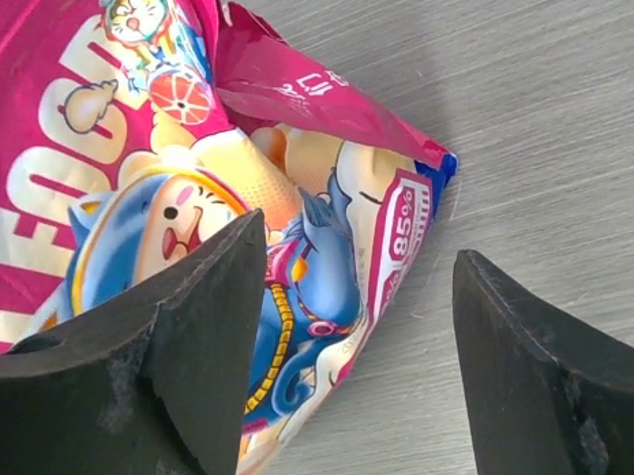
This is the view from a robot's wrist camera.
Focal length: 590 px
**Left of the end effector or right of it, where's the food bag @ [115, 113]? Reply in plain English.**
Aligning the TCP with the food bag @ [115, 113] requires a shift to the left.

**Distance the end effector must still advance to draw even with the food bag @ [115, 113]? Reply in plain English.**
Counting only the direction the gripper points, the food bag @ [115, 113] is ahead of the jaw tips by 4.6 cm.

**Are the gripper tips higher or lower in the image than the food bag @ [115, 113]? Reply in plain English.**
In the image, the gripper tips appear lower than the food bag @ [115, 113].

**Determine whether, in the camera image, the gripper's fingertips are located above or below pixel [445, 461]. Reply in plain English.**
In the camera image, the gripper's fingertips are above pixel [445, 461].

